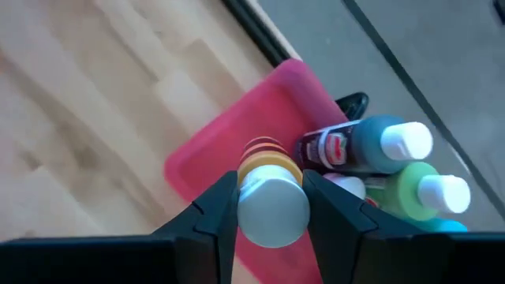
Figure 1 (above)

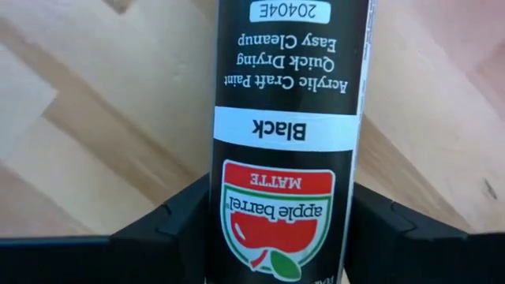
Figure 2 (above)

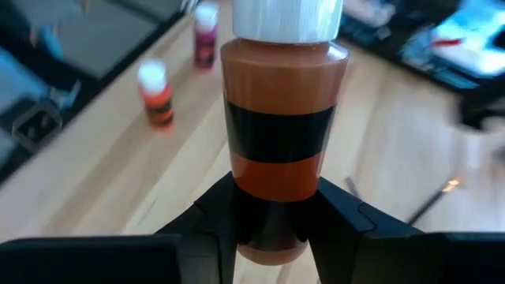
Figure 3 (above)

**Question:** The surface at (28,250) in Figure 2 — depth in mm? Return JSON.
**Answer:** {"value_mm": 34}

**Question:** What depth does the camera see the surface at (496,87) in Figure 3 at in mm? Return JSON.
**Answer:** {"value_mm": 142}

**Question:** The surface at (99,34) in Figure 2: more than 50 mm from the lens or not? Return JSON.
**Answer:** {"value": true}

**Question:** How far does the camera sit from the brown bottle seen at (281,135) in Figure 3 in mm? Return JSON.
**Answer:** {"value_mm": 69}

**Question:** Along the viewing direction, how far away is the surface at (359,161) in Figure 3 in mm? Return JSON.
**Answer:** {"value_mm": 379}

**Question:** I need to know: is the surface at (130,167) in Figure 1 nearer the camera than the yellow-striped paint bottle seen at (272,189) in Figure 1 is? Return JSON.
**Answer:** {"value": false}

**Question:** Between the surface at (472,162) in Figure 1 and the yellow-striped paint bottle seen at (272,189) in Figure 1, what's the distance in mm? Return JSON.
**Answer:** {"value_mm": 2004}

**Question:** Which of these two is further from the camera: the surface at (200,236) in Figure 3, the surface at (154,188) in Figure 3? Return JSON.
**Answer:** {"value": "surface at (154,188) in Figure 3"}

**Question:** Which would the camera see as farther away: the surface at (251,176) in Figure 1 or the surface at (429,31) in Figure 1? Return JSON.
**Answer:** {"value": "surface at (429,31) in Figure 1"}

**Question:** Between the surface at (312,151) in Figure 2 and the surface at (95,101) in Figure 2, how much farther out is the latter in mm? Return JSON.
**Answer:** {"value_mm": 50}

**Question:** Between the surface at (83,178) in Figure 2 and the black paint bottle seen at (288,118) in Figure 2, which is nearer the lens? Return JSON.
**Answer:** {"value": "black paint bottle seen at (288,118) in Figure 2"}

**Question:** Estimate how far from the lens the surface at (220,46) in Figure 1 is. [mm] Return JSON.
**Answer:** {"value_mm": 321}

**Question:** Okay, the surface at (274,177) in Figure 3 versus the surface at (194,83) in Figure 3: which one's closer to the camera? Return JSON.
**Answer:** {"value": "surface at (274,177) in Figure 3"}

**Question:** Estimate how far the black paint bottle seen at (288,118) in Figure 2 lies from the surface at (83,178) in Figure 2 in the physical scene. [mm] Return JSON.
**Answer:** {"value_mm": 108}

